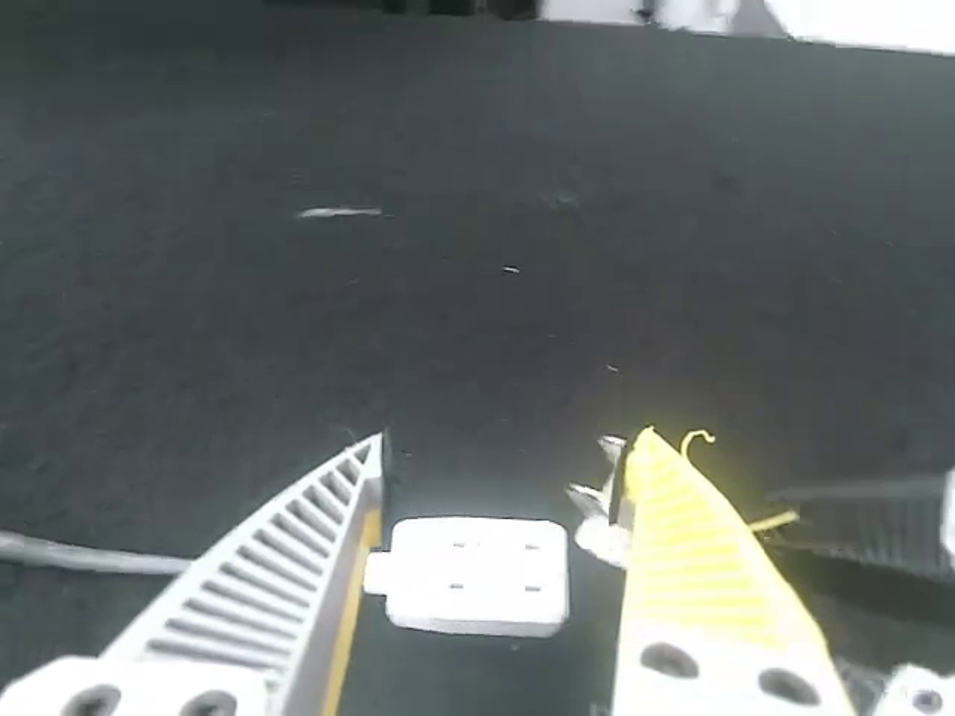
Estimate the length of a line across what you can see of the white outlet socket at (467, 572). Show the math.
Actual size ≈ 3.2 cm
Opposite edges: (465, 634), (469, 516)
Apparent size = sqrt((469 - 465)^2 + (634 - 516)^2) = 118 px
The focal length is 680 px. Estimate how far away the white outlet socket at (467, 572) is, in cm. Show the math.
Distance from the camera = focal length * actual size / apparent size = 680 * 3.2 / 118 = 18.4 cm
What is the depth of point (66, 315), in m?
0.27
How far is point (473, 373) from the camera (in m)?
0.27
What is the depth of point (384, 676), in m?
0.20
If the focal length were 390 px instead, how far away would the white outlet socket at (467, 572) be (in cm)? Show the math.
Distance from the camera = focal length * actual size / apparent size = 390 * 3.2 / 118 = 10.6 cm
